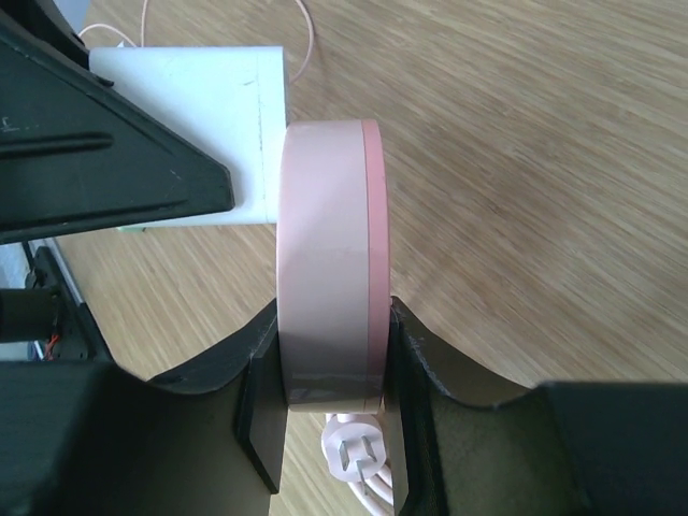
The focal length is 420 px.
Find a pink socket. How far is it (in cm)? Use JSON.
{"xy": [333, 225], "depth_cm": 10.4}
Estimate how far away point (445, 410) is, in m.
0.064
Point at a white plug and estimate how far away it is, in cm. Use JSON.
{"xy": [355, 452], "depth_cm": 22.0}
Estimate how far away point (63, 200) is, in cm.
11.7
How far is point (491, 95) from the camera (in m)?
0.231
